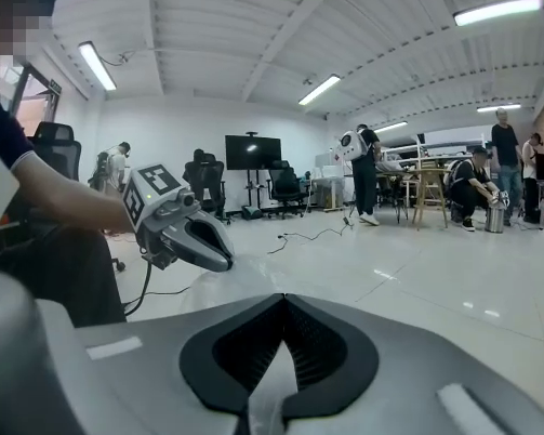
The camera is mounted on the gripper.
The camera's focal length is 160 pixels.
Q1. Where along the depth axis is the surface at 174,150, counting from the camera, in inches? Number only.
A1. 118

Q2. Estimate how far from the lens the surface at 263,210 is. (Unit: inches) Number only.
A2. 150

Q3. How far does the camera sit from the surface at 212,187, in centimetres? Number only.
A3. 222

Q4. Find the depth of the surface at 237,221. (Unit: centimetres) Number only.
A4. 304

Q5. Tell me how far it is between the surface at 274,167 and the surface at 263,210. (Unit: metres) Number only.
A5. 1.03

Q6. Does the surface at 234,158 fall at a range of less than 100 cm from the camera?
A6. No

